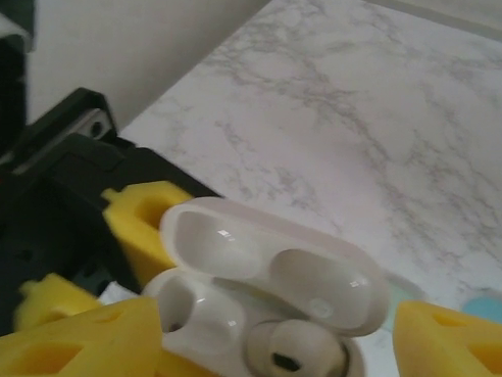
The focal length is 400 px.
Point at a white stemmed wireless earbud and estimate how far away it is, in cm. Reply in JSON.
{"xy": [296, 354], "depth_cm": 9.2}
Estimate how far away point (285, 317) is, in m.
0.104
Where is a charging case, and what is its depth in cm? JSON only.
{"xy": [252, 268], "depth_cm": 10.4}
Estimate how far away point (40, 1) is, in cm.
56.1
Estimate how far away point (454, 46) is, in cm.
56.9
